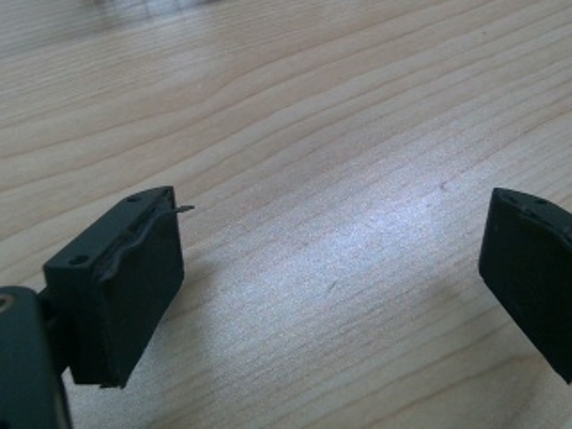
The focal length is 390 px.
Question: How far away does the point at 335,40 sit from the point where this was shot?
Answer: 15.8 cm

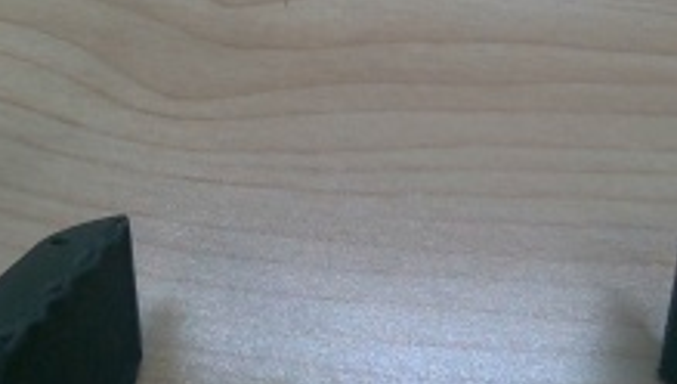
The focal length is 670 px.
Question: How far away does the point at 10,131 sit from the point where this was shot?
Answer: 12.8 cm

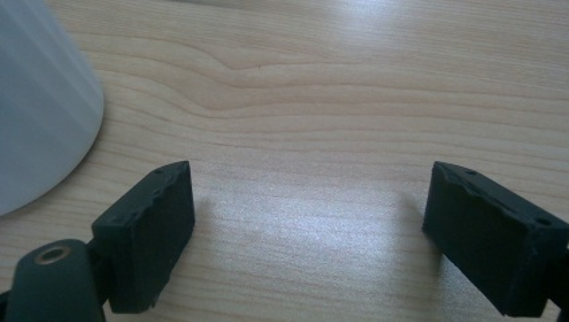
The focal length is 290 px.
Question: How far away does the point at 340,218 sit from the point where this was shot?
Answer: 10.8 cm

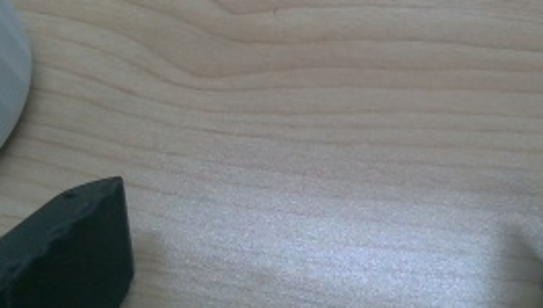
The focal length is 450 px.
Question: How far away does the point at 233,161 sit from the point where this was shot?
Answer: 11.6 cm

